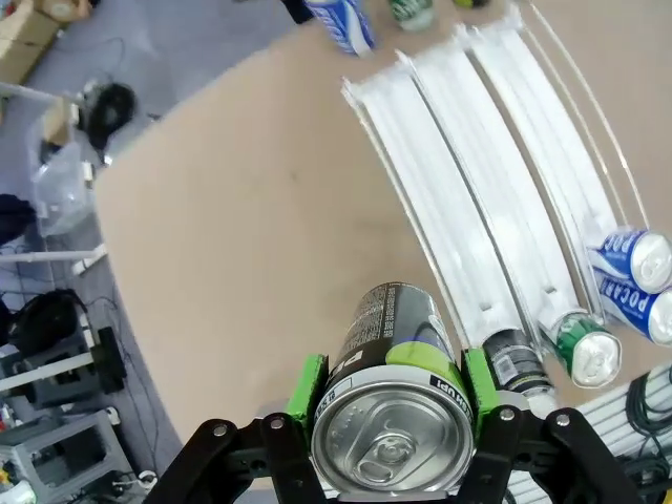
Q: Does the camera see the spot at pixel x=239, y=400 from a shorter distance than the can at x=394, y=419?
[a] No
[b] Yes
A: a
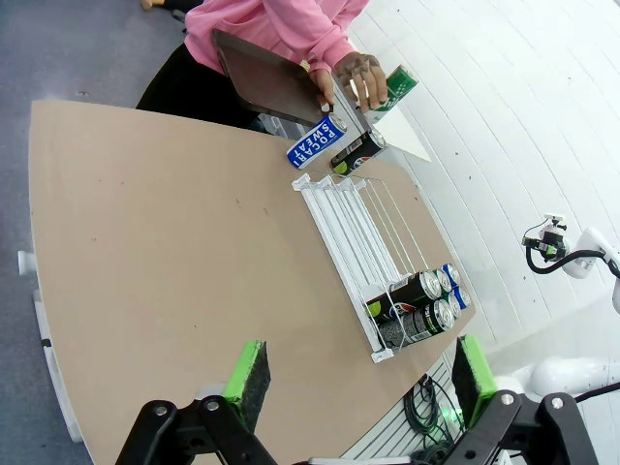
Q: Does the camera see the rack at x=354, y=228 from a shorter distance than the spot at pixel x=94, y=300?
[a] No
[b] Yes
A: a
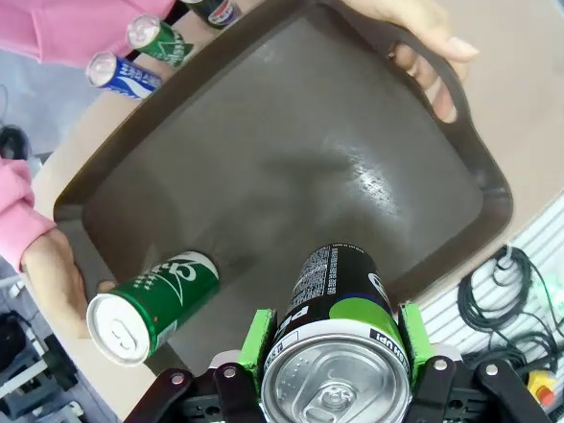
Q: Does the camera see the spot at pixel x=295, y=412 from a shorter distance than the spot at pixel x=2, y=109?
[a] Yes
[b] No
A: a
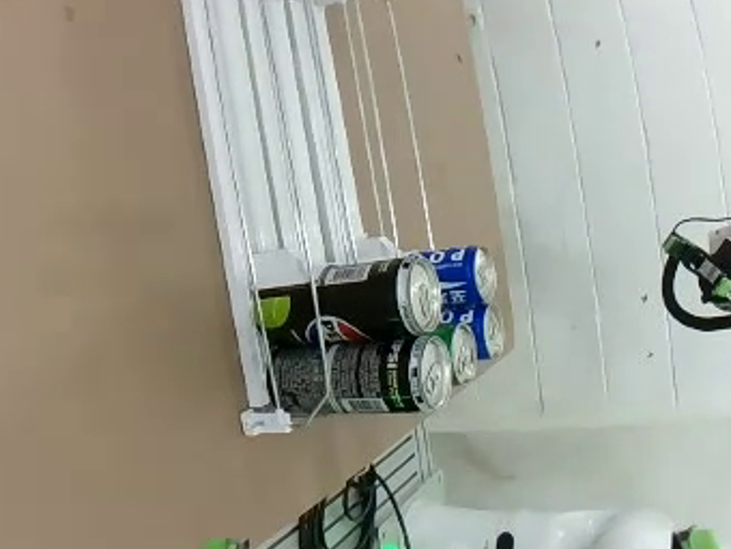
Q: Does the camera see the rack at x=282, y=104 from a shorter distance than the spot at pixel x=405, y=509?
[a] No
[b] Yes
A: b
